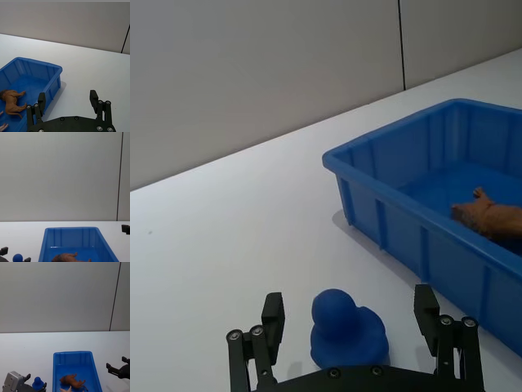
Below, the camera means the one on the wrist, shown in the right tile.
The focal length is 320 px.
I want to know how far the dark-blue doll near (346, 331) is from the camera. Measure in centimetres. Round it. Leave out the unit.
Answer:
17
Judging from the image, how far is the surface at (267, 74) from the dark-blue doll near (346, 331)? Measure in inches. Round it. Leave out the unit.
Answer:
17
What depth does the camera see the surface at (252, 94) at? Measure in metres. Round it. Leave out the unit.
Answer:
0.49
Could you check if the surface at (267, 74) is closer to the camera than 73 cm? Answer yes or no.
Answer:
Yes.
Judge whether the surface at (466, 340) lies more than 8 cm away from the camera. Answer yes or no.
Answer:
Yes.
